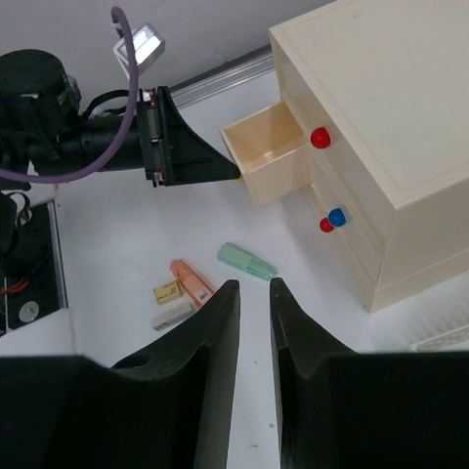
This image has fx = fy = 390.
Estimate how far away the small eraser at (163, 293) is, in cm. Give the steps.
True size ≈ 3.4 cm
Edges: (155, 297), (179, 288)
Size in pixels = √((179 − 155)² + (297 − 288)²) = 26 px
Distance from the camera = focal length × true size / size in pixels = 390 × 3.4 / 26 = 51.0 cm
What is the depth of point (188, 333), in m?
0.092
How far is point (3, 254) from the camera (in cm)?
49.1
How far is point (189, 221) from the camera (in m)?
0.566
